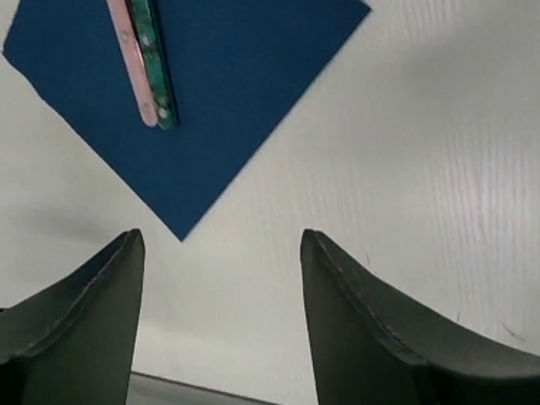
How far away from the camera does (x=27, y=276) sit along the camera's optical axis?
48.8 cm

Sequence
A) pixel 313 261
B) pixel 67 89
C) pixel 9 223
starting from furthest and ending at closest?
pixel 9 223
pixel 67 89
pixel 313 261

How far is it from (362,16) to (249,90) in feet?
0.255

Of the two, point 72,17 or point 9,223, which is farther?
point 9,223

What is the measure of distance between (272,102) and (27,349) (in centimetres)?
26.4

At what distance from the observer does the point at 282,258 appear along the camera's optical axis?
14.02 inches

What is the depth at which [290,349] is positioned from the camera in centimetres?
38.0

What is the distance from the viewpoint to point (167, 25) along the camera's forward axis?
33.1 cm

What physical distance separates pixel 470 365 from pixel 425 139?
0.775ft

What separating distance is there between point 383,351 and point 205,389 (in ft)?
1.270

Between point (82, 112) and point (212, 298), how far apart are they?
0.531ft

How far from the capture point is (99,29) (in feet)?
1.161

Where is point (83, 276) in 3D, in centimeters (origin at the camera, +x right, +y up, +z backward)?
(-3.6, -1.4, -10.5)

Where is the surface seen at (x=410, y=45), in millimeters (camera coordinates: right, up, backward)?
(69, 77, -276)

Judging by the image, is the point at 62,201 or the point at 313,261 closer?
the point at 313,261

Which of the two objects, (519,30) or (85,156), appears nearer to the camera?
(519,30)

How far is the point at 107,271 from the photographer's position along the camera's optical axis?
106 millimetres

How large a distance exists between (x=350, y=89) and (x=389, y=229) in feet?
0.265

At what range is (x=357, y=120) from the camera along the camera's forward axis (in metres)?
0.301

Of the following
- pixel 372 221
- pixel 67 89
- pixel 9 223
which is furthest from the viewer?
pixel 9 223

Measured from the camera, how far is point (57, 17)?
0.366 metres

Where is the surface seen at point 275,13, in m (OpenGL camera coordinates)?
(0.003, 0.103, -0.299)

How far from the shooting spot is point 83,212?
424 millimetres
